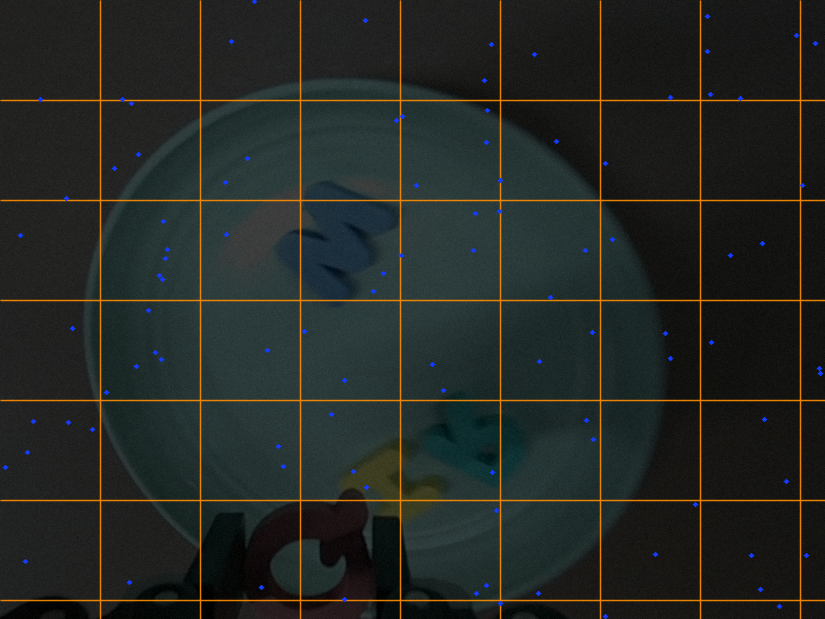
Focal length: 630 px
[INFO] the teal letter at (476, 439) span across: 0.031 m
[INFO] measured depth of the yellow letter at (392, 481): 0.241 m
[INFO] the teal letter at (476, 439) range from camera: 0.227 m
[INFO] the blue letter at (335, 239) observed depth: 0.217 m
